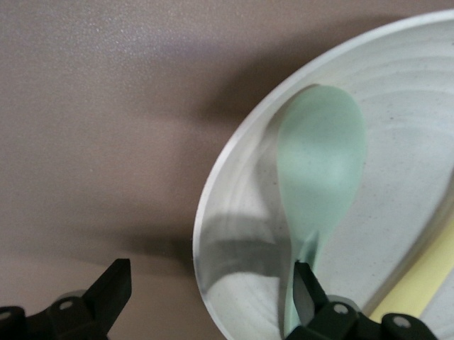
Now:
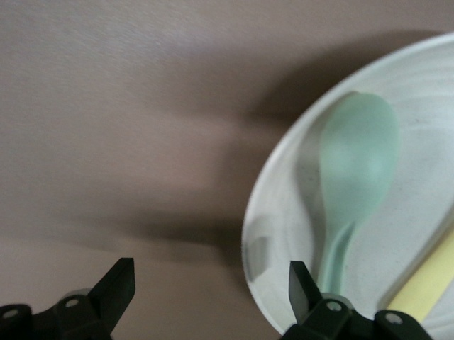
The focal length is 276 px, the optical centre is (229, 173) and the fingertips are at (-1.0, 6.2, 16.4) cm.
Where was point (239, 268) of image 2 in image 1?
[195, 282]
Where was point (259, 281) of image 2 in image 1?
[218, 297]
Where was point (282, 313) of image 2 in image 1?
[246, 330]
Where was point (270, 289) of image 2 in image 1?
[232, 304]
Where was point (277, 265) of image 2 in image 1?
[239, 279]
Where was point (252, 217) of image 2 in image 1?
[203, 226]
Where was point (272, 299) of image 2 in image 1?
[234, 315]
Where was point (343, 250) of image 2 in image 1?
[312, 262]
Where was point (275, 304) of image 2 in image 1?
[237, 320]
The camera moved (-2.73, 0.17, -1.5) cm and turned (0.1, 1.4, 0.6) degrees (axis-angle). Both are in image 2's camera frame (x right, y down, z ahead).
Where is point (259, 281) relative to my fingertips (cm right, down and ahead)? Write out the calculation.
Same point in image 1: (218, 297)
Lens distortion: small
With the camera's turn undone = (218, 297) rotated by (-0.1, -1.4, -0.6) degrees = (213, 298)
Disparity in x = 213 - 259 = -46 px
Pixels from centre = 213 - 229 = -16 px
Depth = (focal length × move right - pixels from centre × move ahead) / disparity = (276 × (-2.73) - (-16) × (-1.5)) / (-46) = (-753.48 - 24) / (-46) = -777.48 / (-46) = 16.9 cm
Right of the camera = (x - centre x) × depth / focal length = (259 - 229) × 16.9 / 276 = 1.8 cm
Down from the camera = (y - centre y) × depth / focal length = (281 - 173) × 16.9 / 276 = 6.6 cm
From the fingertips = (right, down, depth) - fingertips = (1.8, 6.6, 16.9) - (-1.0, 6.2, 16.4) = (2.8, 0.4, 0.5) cm
Would closing now pinch that exact spot? maybe
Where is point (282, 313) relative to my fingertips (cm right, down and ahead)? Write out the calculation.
Same point in image 1: (246, 330)
Lens distortion: small
With the camera's turn undone = (246, 330) rotated by (-0.1, -1.4, -0.6) degrees = (241, 330)
Disparity in x = 241 - 282 = -41 px
Pixels from centre = 241 - 229 = 12 px
Depth = (focal length × move right - pixels from centre × move ahead) / disparity = (276 × (-2.73) - 12 × (-1.5)) / (-41) = (-753.48 - (-18)) / (-41) = -735.48 / (-41) = 17.9 cm
Right of the camera = (x - centre x) × depth / focal length = (282 - 229) × 17.9 / 276 = 3.4 cm
Down from the camera = (y - centre y) × depth / focal length = (313 - 173) × 17.9 / 276 = 9.1 cm
From the fingertips = (right, down, depth) - fingertips = (3.4, 9.1, 17.9) - (-1.0, 6.2, 16.4) = (4.4, 2.9, 1.5) cm
Would closing now pinch that exact spot? no
